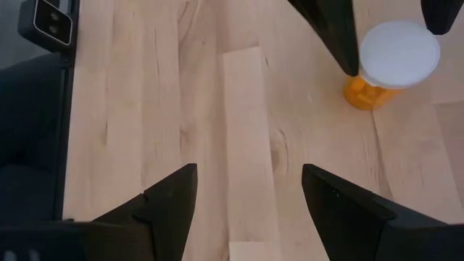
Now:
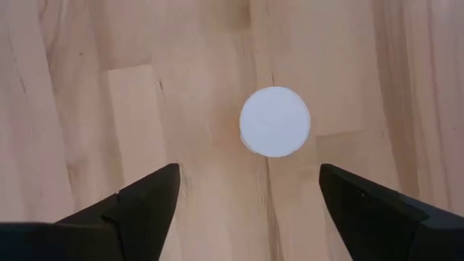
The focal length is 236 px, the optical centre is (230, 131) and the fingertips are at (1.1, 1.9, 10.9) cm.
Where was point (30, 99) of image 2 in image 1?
[161, 78]
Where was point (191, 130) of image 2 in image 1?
[293, 96]
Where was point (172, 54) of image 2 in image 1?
[278, 36]
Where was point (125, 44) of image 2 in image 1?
[239, 32]
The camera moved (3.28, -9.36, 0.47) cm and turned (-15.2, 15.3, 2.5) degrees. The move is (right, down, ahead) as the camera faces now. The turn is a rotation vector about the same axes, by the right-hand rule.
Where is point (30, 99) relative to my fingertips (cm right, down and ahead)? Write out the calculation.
In image 1: (161, 78)
Lens distortion: small
Without the rotation = (161, 78) rotated by (15.2, -15.3, -2.5) degrees = (67, -2)
Disparity in y = -2 - 99 = -101 px
Pixels from centre = -2 - 131 = -133 px
Depth = (focal length * move down - pixels from centre * move ahead) / disparity = (236 * (-9.36) - (-133) * 0.47) / (-101) = (-2208.96 - (-62.51)) / (-101) = -2146.45 / (-101) = 21.3 cm
Right of the camera: about -18.4 cm
Down from the camera: about -2.9 cm
Offset = (right, down, depth) - fingertips = (-18.4, -2.9, 21.3) - (1.1, 1.9, 10.9) = (-19.5, -4.8, 10.4) cm
Between the fingers? no
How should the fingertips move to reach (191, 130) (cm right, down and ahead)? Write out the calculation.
In image 1: (293, 96)
Lens distortion: small
Without the rotation = (293, 96) rotated by (15.2, -15.3, -2.5) degrees = (227, 28)
Disparity in y = 28 - 130 = -102 px
Pixels from centre = 28 - 131 = -103 px
Depth = (focal length * move down - pixels from centre * move ahead) / disparity = (236 * (-9.36) - (-103) * 0.47) / (-102) = (-2208.96 - (-48.41)) / (-102) = -2160.55 / (-102) = 21.2 cm
Right of the camera = (x - centre x) * depth / focal length = (191 - 230) * 21.2 / 236 = -3.5 cm
Down from the camera = (y - centre y) * depth / focal length = (130 - 131) * 21.2 / 236 = -0.1 cm
Offset = (right, down, depth) - fingertips = (-3.5, -0.1, 21.2) - (1.1, 1.9, 10.9) = (-4.6, -2.0, 10.3) cm
Between the fingers? no
